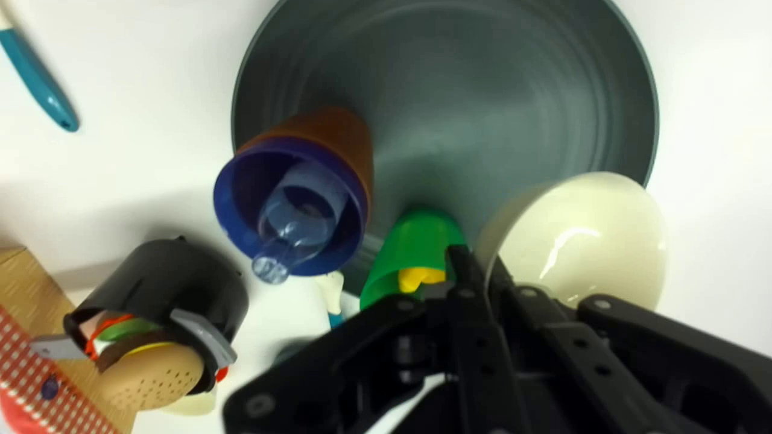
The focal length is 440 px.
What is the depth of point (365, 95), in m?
0.277
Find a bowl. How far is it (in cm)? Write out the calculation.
Pixel: (594, 244)
Edge pixels: (482, 236), (666, 242)
Span in the image = sqrt((666 - 482)^2 + (242 - 236)^2) = 184 px
True span ≈ 7.0 cm
Depth = focal length * true span / span in the image = 440 * 7.0 / 184 = 16.7 cm
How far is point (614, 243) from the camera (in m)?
0.170
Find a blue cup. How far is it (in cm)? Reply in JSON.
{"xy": [238, 193], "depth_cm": 21.8}
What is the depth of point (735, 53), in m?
0.246
